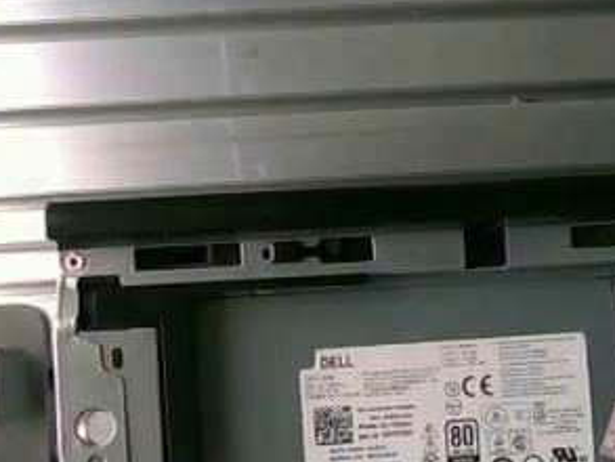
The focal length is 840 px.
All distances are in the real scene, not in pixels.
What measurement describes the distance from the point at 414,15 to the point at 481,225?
0.206 meters

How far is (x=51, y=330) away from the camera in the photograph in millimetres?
373

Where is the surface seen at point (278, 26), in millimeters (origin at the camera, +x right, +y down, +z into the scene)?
(-14, -93, 394)

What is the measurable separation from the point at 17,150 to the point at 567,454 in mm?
277

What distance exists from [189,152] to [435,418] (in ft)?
0.678

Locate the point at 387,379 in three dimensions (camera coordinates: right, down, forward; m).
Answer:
(0.021, 0.039, 0.219)

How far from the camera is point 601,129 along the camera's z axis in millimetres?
393

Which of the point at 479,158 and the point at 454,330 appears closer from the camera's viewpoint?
the point at 454,330

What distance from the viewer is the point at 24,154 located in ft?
1.252

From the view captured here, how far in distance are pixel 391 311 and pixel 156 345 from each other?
0.204 feet

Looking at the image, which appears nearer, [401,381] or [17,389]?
[401,381]

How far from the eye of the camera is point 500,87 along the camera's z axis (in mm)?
394

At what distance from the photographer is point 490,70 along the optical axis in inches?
15.54

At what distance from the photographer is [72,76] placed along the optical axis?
15.24 inches

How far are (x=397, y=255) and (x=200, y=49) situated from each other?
21.1 cm

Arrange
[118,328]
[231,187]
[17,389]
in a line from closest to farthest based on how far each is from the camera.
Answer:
[118,328] < [17,389] < [231,187]

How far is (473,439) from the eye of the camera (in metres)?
0.217

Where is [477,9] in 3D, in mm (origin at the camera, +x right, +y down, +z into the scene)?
(78, -101, 398)

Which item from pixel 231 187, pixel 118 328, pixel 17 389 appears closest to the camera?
pixel 118 328

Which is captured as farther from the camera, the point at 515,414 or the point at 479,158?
the point at 479,158

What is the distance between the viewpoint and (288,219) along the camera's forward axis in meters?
0.212

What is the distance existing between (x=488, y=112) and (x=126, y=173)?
0.167 meters

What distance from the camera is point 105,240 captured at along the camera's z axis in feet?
0.691
